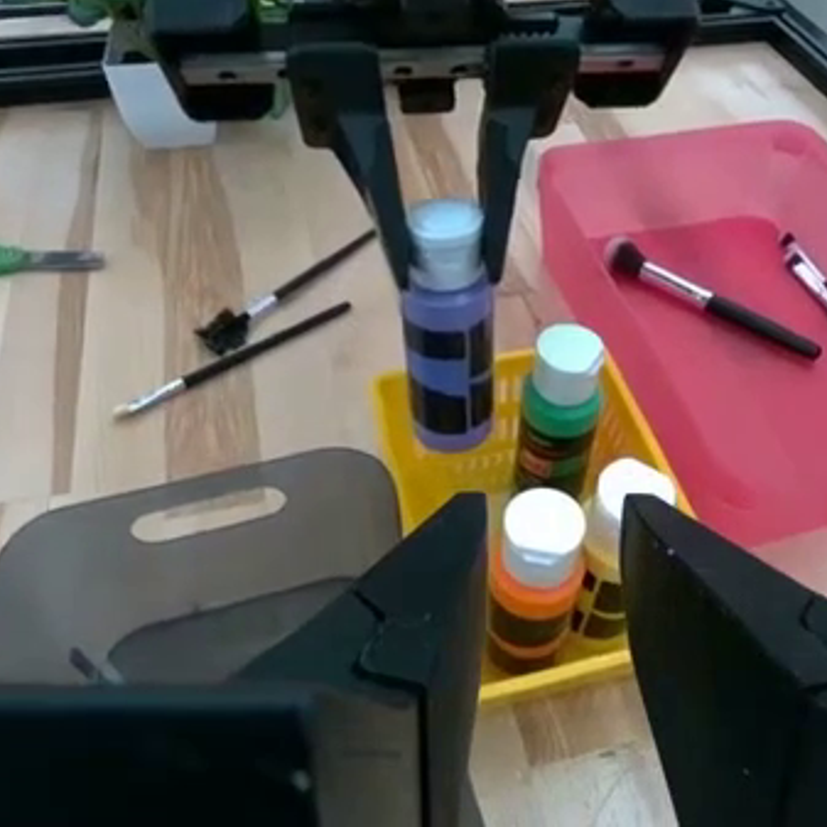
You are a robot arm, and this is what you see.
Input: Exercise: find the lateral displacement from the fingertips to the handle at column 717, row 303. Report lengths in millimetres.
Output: Estimate: 128 millimetres right.
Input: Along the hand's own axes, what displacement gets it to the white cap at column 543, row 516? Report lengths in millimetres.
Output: The gripper should go 9 millimetres right, 77 millimetres down and 136 millimetres forward.
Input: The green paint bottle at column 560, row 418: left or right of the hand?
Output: Right, I think.
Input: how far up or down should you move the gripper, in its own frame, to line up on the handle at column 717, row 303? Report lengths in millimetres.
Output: The up/down offset of the handle at column 717, row 303 from the tool axis, in the tool frame, is 64 millimetres down.
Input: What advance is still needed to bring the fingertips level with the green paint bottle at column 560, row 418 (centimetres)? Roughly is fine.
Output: Approximately 21 centimetres.
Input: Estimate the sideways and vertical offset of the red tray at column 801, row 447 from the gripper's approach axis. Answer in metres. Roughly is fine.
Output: The alignment correction needed for the red tray at column 801, row 447 in the end effector's frame is 0.16 metres right and 0.12 metres down.
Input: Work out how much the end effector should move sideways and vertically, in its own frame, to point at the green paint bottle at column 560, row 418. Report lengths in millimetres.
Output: Go 21 millimetres right and 71 millimetres down.
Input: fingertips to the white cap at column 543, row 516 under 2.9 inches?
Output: No.
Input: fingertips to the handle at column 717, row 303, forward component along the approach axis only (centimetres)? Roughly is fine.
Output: The handle at column 717, row 303: 37 centimetres.
